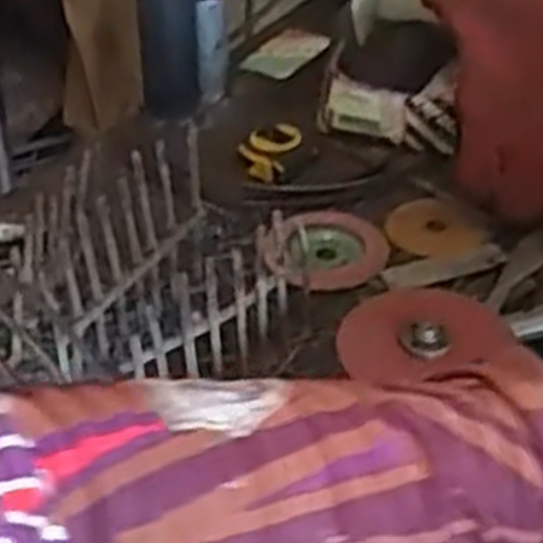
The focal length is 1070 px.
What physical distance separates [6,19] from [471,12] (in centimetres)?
90.6

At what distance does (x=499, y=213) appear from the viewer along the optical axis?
0.807 m

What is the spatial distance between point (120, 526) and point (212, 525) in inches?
1.12

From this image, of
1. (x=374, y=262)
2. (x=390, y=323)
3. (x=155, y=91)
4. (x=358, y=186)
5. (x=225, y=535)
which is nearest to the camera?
(x=225, y=535)

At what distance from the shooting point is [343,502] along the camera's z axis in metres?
0.338

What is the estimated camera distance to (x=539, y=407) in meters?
0.365

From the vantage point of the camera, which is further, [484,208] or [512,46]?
[512,46]

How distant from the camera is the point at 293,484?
333 millimetres

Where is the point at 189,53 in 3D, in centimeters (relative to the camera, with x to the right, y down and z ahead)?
(-7.5, -20.1, 98.0)

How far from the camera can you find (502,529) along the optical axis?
1.173 ft

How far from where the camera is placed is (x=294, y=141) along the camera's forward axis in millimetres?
894

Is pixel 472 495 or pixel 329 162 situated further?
pixel 329 162

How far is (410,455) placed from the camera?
0.352 metres

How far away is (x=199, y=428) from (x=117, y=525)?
4.0 cm

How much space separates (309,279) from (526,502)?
1.307 feet

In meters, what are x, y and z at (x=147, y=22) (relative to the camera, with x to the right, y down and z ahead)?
(-0.113, -0.227, 0.968)

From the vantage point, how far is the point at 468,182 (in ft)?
2.741

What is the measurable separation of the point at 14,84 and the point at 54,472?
1526 mm

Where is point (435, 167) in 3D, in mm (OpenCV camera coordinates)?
(135, -86, 883)

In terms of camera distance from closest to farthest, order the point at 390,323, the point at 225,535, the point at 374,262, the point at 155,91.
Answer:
the point at 225,535 → the point at 390,323 → the point at 374,262 → the point at 155,91

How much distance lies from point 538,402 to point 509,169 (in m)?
0.486

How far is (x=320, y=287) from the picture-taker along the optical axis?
0.757 m

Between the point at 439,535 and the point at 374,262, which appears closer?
the point at 439,535
